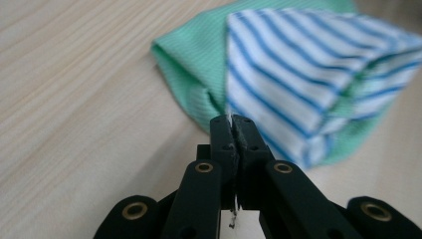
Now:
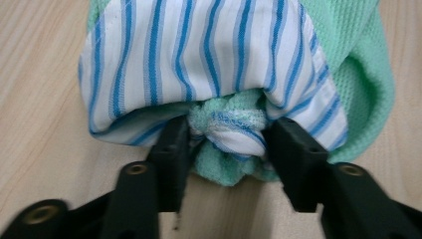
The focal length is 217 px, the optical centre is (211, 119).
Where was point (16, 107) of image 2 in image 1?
[115, 87]
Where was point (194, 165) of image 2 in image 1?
hidden
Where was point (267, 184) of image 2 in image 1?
hidden
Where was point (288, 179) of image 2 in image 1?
on the gripper
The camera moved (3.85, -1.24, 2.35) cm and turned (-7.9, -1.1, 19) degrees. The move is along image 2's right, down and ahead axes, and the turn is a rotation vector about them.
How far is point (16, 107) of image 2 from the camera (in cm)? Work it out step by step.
Match in image 1: (115, 87)
Lens distortion: small
Corrected for the turn = (115, 87) rotated by (7.9, 1.1, -19) degrees = (108, 90)
Disparity in x = 108 - 16 = 92 px
Pixels from centre = 108 - 211 = -103 px
Depth = (focal length * move right - pixels from centre * move ahead) / disparity = (217 * 3.85 - (-103) * 2.35) / 92 = (835.45 - (-242.05)) / 92 = 1077.5 / 92 = 11.7 cm
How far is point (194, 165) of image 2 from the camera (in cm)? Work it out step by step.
Match in image 1: hidden, so can't triangulate
Depth by eye ~ 9.1 cm
